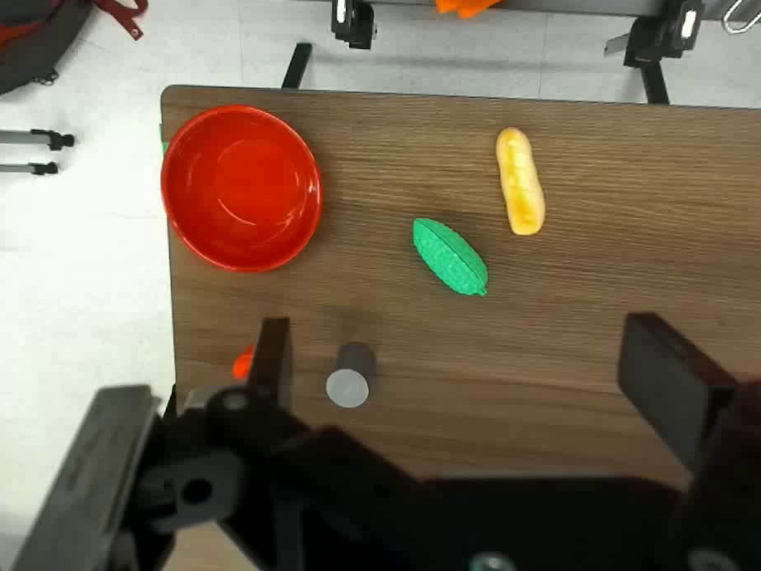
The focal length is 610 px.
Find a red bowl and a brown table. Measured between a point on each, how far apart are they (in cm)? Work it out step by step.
Red bowl: at (242, 187), depth: about 62.8 cm
Brown table: at (689, 248), depth: about 57.2 cm
Offset in the image plane: about 43.5 cm
Depth offset = 62.8 - 57.2 = 5.6 cm
Distance = sqrt(offset in the image plane^2 + depth offset^2) = sqrt(43.5^2 + 5.6^2) = 43.9 cm
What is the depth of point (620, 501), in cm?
9.0
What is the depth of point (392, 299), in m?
0.641
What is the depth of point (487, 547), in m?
0.071
